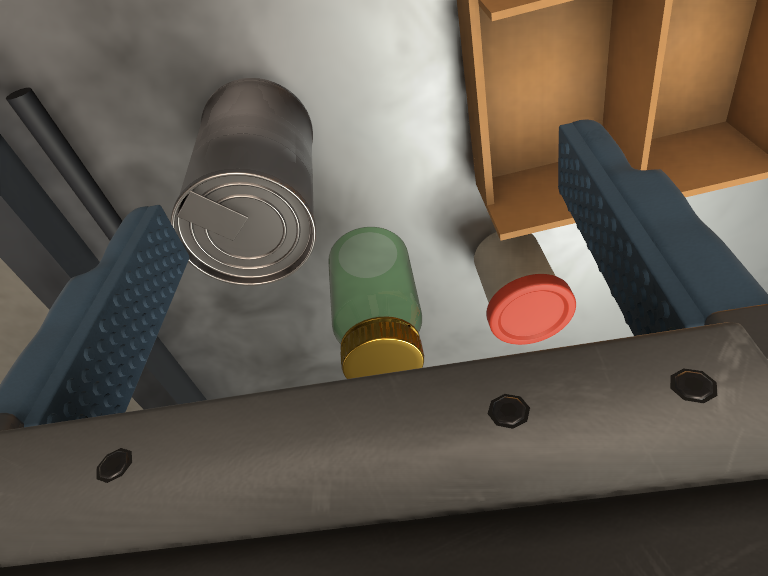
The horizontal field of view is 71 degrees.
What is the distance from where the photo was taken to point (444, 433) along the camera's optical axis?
6.2 cm

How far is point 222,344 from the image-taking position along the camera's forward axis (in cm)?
39.2

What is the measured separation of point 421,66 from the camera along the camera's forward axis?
270 mm

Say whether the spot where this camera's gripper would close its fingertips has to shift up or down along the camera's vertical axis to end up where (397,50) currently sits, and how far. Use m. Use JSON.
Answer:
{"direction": "up", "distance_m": 0.091}

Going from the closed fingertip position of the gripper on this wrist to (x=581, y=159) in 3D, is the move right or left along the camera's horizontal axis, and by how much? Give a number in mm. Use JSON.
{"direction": "right", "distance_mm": 53}

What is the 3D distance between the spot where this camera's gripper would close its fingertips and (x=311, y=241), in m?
0.077

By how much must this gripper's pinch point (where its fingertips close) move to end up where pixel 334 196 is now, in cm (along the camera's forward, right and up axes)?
(16.4, -2.2, 2.8)

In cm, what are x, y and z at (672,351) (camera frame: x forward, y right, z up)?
(6.4, 3.5, -0.8)

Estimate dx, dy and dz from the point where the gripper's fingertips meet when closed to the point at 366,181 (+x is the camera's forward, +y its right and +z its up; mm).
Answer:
(160, -3, 36)

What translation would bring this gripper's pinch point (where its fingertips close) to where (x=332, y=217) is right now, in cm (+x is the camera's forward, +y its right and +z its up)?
(17.4, -2.4, 1.7)

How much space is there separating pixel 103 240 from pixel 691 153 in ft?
1.117

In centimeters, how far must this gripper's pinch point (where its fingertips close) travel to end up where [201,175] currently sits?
8.3

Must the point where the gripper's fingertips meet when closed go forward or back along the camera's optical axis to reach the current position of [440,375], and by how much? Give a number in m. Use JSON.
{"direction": "back", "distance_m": 0.083}

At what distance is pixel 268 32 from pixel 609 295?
0.979ft

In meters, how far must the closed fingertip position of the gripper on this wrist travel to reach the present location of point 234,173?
0.069

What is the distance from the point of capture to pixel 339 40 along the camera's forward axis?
0.257 m

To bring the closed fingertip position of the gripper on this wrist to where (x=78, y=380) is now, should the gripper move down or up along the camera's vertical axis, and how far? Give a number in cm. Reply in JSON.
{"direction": "down", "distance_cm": 4.5}

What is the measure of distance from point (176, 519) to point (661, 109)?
322 mm

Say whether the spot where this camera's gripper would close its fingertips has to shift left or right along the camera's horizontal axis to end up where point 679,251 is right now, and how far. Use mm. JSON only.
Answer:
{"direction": "right", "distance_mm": 59}

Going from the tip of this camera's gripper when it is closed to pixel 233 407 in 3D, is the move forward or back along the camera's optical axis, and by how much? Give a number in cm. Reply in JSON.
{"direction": "back", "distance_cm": 8.0}
